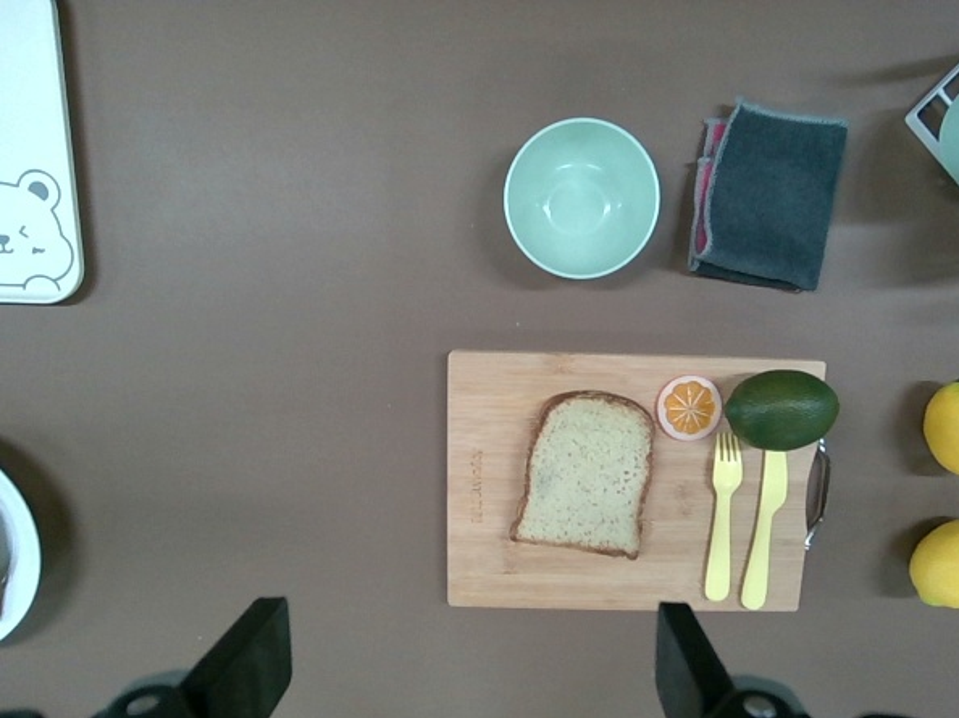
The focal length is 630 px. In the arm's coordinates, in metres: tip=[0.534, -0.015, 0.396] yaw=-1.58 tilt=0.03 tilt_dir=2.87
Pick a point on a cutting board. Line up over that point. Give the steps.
Cutting board: pixel (501, 391)
Going straight down, the gripper lands at: (507, 393)
Error right in the image ≈ -0.005 m
Error up in the image ≈ 0.003 m
Image right, in the arm's axes = (cos(yaw), sin(yaw)) = (cos(-1.58), sin(-1.58)) = (-0.009, -1.000)
Image up, in the arm's axes = (-sin(yaw), cos(yaw)) = (1.000, -0.009)
Move = error right × image right + error up × image up = -0.005 × (-0.009, -1.000) + 0.003 × (1.000, -0.009) = (0.003, 0.005) m
Target = tip + move = (0.534, -0.015) + (0.003, 0.005) = (0.537, -0.010) m
Length of the move = √(0.003² + 0.005²) = 0.006 m
Already lined up (within 0.02 m)? 0.006 < 0.02, so yes
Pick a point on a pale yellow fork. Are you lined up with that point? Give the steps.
Pale yellow fork: pixel (727, 450)
Going straight down, the gripper lands at: (507, 393)
Error right in the image ≈ 0.192 m
Error up in the image ≈ -0.051 m
Image right, in the arm's axes = (cos(yaw), sin(yaw)) = (cos(-1.58), sin(-1.58)) = (-0.009, -1.000)
Image up, in the arm's axes = (-sin(yaw), cos(yaw)) = (1.000, -0.009)
Move = error right × image right + error up × image up = 0.192 × (-0.009, -1.000) + (-0.051) × (1.000, -0.009) = (-0.053, -0.192) m
Target = tip + move = (0.534, -0.015) + (-0.053, -0.192) = (0.481, -0.207) m
Length of the move = √((-0.053)² + (-0.192)²) = 0.199 m
Lined up (within 0.02 m)? 0.199 ≥ 0.02, so no
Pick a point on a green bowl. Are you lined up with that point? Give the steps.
Green bowl: pixel (583, 186)
Going straight down, the gripper lands at: (507, 393)
Error right in the image ≈ 0.064 m
Error up in the image ≈ 0.174 m
Image right, in the arm's axes = (cos(yaw), sin(yaw)) = (cos(-1.58), sin(-1.58)) = (-0.009, -1.000)
Image up, in the arm's axes = (-sin(yaw), cos(yaw)) = (1.000, -0.009)
Move = error right × image right + error up × image up = 0.064 × (-0.009, -1.000) + 0.174 × (1.000, -0.009) = (0.173, -0.066) m
Target = tip + move = (0.534, -0.015) + (0.173, -0.066) = (0.707, -0.081) m
Length of the move = √(0.173² + (-0.066)²) = 0.185 m
Lined up (within 0.02 m)? 0.185 ≥ 0.02, so no
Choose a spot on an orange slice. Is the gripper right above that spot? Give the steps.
Orange slice: pixel (690, 399)
Going straight down, the gripper lands at: (507, 393)
Error right in the image ≈ 0.159 m
Error up in the image ≈ -0.006 m
Image right, in the arm's axes = (cos(yaw), sin(yaw)) = (cos(-1.58), sin(-1.58)) = (-0.009, -1.000)
Image up, in the arm's axes = (-sin(yaw), cos(yaw)) = (1.000, -0.009)
Move = error right × image right + error up × image up = 0.159 × (-0.009, -1.000) + (-0.006) × (1.000, -0.009) = (-0.007, -0.159) m
Target = tip + move = (0.534, -0.015) + (-0.007, -0.159) = (0.527, -0.174) m
Length of the move = √((-0.007)² + (-0.159)²) = 0.159 m
Lined up (within 0.02 m)? 0.159 ≥ 0.02, so no
